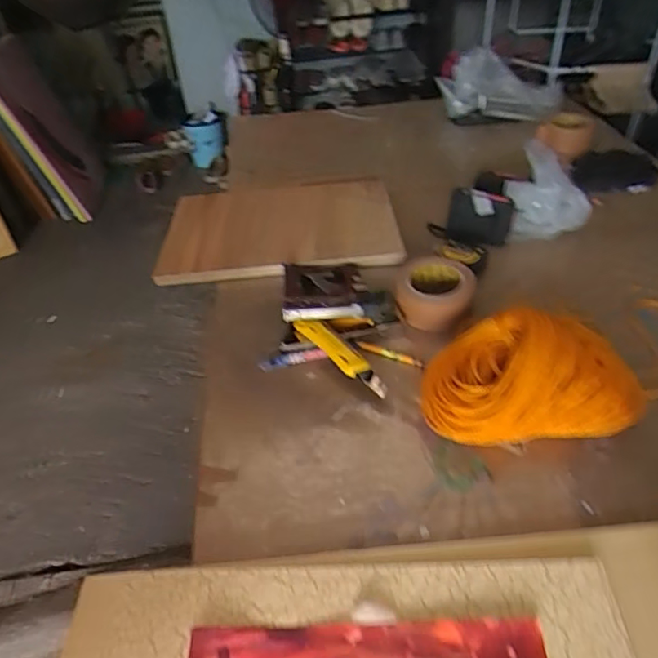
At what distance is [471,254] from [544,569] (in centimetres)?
47.1

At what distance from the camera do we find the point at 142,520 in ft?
4.596

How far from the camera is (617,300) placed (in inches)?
30.39

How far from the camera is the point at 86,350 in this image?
1908 millimetres

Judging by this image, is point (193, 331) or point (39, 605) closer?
point (39, 605)

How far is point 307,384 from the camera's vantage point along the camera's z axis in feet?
2.297

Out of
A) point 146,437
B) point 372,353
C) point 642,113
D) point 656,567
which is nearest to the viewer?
point 656,567

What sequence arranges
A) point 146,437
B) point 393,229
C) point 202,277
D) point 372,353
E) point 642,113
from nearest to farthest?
1. point 372,353
2. point 202,277
3. point 393,229
4. point 146,437
5. point 642,113

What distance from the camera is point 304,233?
110.7cm

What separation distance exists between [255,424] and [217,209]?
0.599 metres

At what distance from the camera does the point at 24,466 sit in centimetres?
155.4

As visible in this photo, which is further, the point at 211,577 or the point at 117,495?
the point at 117,495

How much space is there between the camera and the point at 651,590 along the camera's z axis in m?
0.480

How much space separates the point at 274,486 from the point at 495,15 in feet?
8.627

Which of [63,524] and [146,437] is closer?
[63,524]

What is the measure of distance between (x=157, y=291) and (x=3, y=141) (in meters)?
1.143

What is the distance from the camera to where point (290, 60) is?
2.627 metres

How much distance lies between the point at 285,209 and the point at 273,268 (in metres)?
0.272

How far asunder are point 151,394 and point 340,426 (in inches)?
48.68

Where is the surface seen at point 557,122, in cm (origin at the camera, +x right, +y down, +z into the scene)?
(51.3, -46.3, 120.3)

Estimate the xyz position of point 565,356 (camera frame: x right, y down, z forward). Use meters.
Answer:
(0.264, 0.030, 0.599)

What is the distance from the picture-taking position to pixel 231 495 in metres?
0.586

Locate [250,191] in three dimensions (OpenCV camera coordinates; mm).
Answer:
(-161, -281, 1096)
